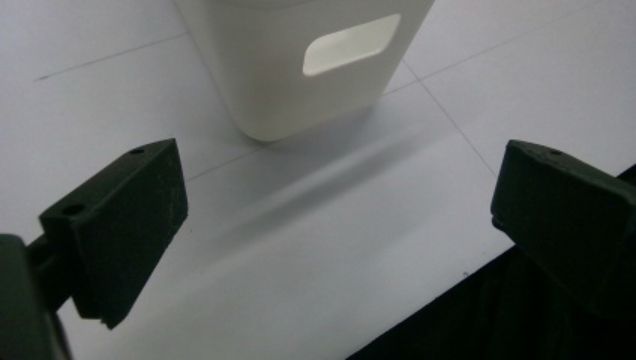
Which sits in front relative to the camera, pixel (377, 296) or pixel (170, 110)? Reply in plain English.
In this photo, of pixel (377, 296) and pixel (170, 110), the one closer to the camera is pixel (377, 296).
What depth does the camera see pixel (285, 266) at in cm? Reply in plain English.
The camera is separated from pixel (285, 266) by 15.1 centimeters.
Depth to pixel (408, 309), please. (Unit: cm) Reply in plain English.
Judging by eye, pixel (408, 309) is 14.9 centimeters from the camera.
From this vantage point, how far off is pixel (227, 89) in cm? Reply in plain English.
Judging by eye, pixel (227, 89) is 14.0 centimeters from the camera.
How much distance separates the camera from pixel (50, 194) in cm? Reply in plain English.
The range from the camera to pixel (50, 194) is 15.3 centimeters.
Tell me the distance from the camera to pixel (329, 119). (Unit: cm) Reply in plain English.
Seen from the camera, pixel (329, 119) lies at a depth of 17.3 centimeters.
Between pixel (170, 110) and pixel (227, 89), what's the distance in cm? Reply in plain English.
Pixel (227, 89) lies at a distance from pixel (170, 110) of about 5.6 centimeters.
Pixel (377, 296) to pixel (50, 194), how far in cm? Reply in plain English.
The real-world distance between pixel (377, 296) and pixel (50, 194) is approximately 16.1 centimeters.
